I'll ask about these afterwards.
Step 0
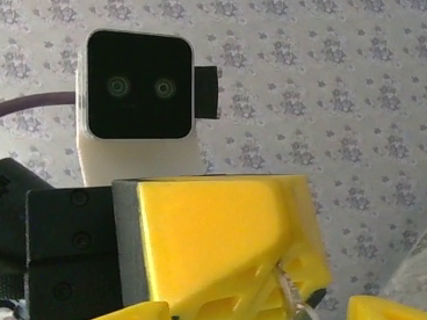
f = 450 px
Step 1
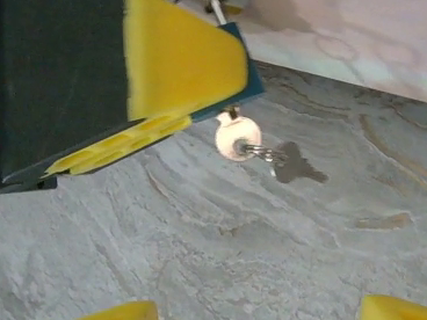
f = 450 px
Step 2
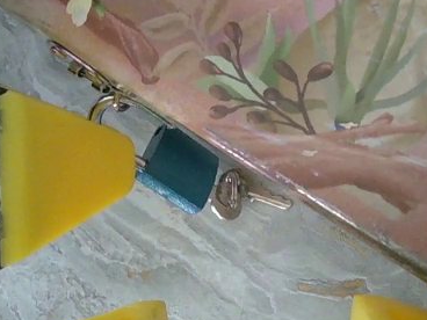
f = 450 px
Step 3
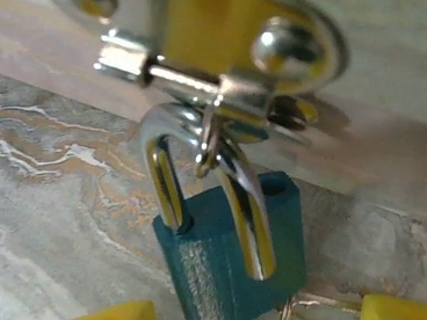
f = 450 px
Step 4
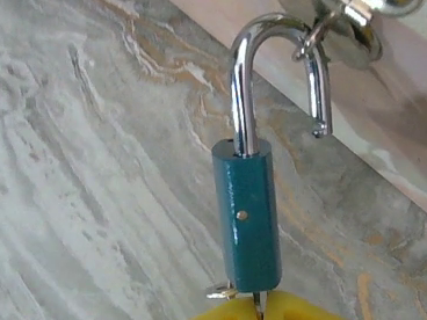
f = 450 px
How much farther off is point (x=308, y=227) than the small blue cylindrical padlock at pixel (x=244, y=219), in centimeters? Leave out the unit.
4.8
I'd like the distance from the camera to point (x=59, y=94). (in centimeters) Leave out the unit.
13.8
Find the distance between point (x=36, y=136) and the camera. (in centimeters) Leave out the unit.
13.6
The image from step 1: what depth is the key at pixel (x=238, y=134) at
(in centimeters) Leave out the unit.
13.9
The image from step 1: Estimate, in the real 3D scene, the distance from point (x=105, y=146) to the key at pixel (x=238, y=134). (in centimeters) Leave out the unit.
3.9
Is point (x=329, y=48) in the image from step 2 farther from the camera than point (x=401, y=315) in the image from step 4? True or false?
false
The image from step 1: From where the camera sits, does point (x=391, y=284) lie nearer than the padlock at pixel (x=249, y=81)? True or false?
false
